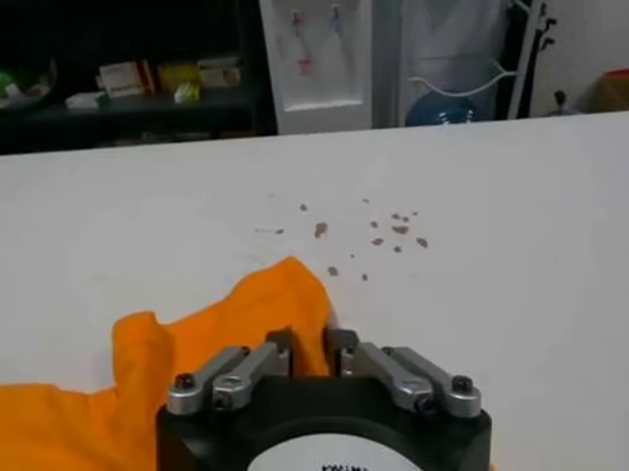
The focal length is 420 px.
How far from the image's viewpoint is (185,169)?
0.382m

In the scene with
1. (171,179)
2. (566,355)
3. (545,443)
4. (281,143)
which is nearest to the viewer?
(545,443)

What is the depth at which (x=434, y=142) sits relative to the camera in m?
0.374

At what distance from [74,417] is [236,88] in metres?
1.412

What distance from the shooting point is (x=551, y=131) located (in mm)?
369

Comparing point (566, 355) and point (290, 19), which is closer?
point (566, 355)

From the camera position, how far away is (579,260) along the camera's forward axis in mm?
253

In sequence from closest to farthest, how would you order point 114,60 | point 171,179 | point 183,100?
point 171,179
point 183,100
point 114,60

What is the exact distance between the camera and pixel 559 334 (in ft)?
0.706

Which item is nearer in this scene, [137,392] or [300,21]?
[137,392]

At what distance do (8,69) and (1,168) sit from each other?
1455mm

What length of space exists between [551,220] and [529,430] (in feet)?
0.495

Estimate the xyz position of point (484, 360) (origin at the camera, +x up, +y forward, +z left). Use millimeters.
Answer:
(-60, 207, -82)

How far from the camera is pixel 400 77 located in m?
1.448

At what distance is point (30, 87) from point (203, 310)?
1.678 metres

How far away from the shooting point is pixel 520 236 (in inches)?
10.74

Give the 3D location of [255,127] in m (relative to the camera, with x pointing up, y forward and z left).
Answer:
(0.372, 1.435, 0.204)

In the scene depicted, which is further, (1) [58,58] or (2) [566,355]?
(1) [58,58]

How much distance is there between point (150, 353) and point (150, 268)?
67 millimetres

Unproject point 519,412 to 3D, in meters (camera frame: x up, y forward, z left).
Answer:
(-0.077, 0.187, -0.089)

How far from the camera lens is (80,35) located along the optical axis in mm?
1498

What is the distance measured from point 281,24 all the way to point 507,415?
117.2cm

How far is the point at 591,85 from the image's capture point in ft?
5.174
